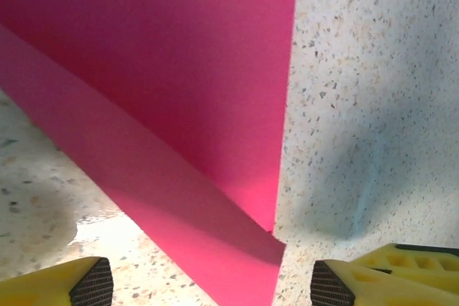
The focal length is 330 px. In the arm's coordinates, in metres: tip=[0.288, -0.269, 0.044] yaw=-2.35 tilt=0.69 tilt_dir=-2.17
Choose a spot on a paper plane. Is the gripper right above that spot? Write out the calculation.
Paper plane: at (191, 119)
Where the gripper would land: (152, 221)
Error right in the image ≈ 0.016 m
Error up in the image ≈ 0.036 m
Image right, in the arm's axes = (cos(yaw), sin(yaw)) = (cos(-2.35), sin(-2.35)) = (-0.703, -0.711)
Image up, in the arm's axes = (-sin(yaw), cos(yaw)) = (0.711, -0.703)
Move = error right × image right + error up × image up = 0.016 × (-0.703, -0.711) + 0.036 × (0.711, -0.703) = (0.014, -0.037) m
Target = tip + move = (0.288, -0.269) + (0.014, -0.037) = (0.302, -0.306) m
Length of the move = √(0.014² + (-0.037)²) = 0.040 m
Lined up (within 0.02 m)? 0.040 ≥ 0.02, so no
